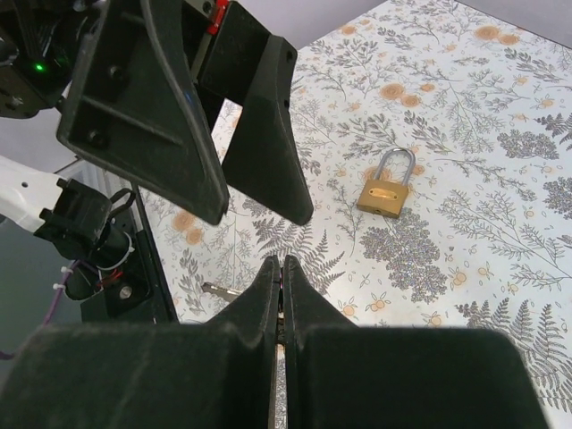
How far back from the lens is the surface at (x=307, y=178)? Approximately 53 centimeters.
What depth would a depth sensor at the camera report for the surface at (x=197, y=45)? Approximately 19 centimeters.
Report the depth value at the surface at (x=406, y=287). Approximately 41 centimeters.
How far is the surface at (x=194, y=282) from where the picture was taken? Approximately 49 centimeters.
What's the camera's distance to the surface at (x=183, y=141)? Approximately 14 centimeters.
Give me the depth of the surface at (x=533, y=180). Approximately 43 centimeters.
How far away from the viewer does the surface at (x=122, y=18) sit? Approximately 14 centimeters.
